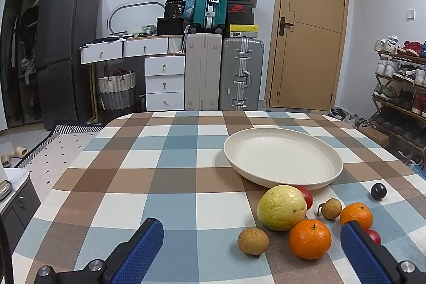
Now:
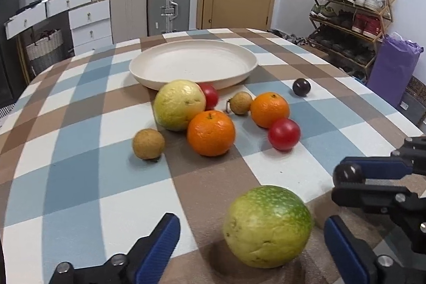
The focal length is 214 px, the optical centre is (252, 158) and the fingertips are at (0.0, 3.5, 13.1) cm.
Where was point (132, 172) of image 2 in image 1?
[234, 263]
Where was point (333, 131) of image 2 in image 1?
[403, 236]
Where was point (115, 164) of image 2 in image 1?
[214, 250]
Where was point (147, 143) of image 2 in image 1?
[255, 243]
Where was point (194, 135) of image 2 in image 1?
[297, 241]
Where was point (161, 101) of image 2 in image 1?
[270, 205]
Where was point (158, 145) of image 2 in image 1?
[265, 246]
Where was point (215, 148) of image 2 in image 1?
[314, 255]
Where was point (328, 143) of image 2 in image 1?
[398, 248]
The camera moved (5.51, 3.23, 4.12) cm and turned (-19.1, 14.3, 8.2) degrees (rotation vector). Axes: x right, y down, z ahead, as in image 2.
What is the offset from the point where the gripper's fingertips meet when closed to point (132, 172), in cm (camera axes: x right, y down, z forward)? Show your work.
Match in image 1: (234, 263)
Lens distortion: too large to triangulate
Depth by eye ≈ 18.9 cm
Right of the camera ≈ -11.9 cm
Down from the camera ≈ 1.4 cm
From the fingertips = (right, down, depth) − fingertips = (-11.9, 1.4, 18.9) − (0.0, 3.5, 13.1) = (-11.9, -2.1, 5.8) cm
Between the fingers? no
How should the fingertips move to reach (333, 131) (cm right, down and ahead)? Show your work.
Match in image 1: (403, 236)
Lens distortion: too large to triangulate
Depth by eye ≈ 28.4 cm
Right of the camera ≈ 11.5 cm
Down from the camera ≈ -3.8 cm
From the fingertips = (right, down, depth) − fingertips = (11.5, -3.8, 28.4) − (0.0, 3.5, 13.1) = (11.5, -7.3, 15.3) cm
Between the fingers? no
